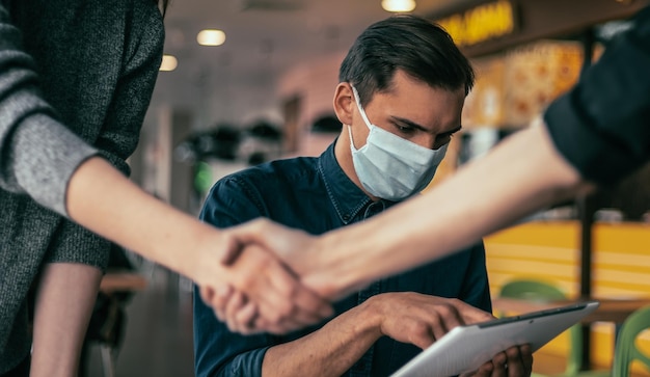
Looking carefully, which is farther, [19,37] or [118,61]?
[118,61]

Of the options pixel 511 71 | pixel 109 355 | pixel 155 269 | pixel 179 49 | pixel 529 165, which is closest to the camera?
pixel 529 165

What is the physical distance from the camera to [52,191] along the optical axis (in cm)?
88

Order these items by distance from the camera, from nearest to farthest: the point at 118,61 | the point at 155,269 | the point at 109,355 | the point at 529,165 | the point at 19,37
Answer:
the point at 529,165, the point at 19,37, the point at 118,61, the point at 109,355, the point at 155,269

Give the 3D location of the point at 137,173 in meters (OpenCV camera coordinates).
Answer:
(-5.66, -0.44, 26.17)

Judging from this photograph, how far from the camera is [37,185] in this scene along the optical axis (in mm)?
883

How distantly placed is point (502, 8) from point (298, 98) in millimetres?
8795

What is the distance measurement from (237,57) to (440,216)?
13606mm

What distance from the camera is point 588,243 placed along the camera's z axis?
691 centimetres

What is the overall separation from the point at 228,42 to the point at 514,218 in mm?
11962

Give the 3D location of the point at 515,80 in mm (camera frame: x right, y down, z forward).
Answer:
(1841, -1044, 8375)

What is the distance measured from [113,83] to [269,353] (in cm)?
51

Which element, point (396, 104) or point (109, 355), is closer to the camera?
point (396, 104)

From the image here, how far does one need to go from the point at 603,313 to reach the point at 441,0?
5165mm

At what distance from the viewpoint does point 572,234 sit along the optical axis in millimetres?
7270

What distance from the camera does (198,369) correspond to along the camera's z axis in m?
1.54

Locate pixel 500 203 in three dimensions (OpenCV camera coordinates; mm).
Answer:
(164, 14, 808)

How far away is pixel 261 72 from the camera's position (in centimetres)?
1605

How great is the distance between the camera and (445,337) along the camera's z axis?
1.08 m

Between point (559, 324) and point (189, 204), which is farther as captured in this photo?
point (189, 204)

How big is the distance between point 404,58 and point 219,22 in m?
9.46

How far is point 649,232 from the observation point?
6.50 m

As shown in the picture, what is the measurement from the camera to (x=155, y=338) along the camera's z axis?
7.86 m
